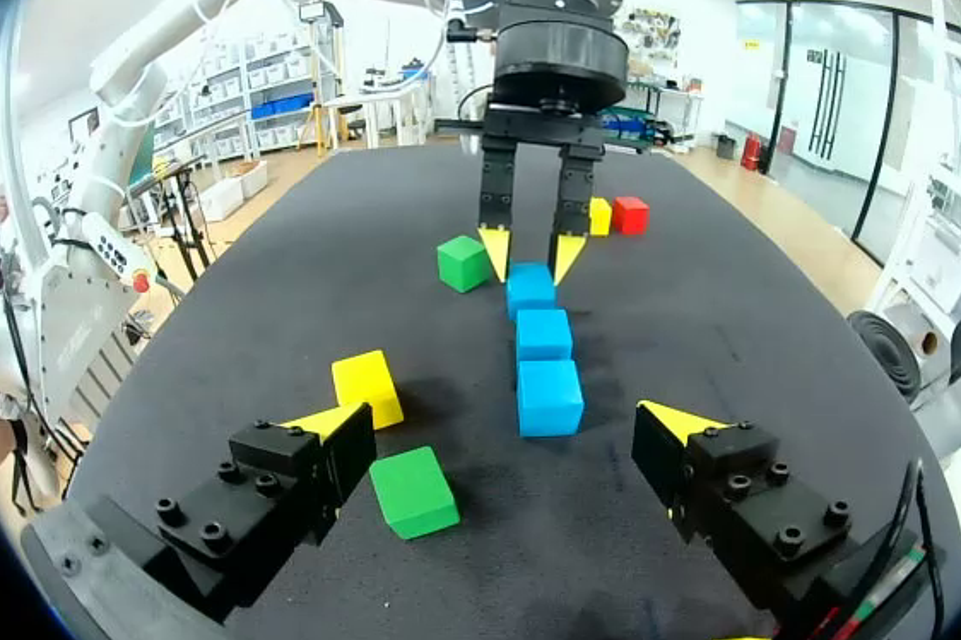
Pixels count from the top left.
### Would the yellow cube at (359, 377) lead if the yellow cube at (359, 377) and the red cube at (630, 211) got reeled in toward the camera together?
yes

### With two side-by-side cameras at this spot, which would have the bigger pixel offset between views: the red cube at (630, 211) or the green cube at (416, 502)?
the green cube

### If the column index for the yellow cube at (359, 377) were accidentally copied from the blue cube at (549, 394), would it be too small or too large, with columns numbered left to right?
too large

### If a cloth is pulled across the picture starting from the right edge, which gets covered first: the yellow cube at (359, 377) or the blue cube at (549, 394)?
the blue cube

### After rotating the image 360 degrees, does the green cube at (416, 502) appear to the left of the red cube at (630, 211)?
yes

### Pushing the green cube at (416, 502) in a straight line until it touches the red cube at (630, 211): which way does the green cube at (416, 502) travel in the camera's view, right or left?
right

